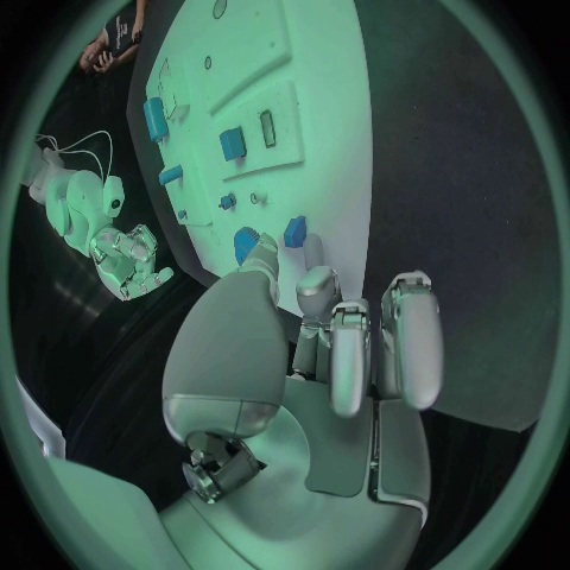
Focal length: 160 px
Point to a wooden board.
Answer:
No wooden board visible.
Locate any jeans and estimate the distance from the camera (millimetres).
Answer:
Can't see any jeans.
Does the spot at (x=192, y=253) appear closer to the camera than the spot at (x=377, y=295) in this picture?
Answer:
No.
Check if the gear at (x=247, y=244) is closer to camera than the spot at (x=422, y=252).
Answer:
No.
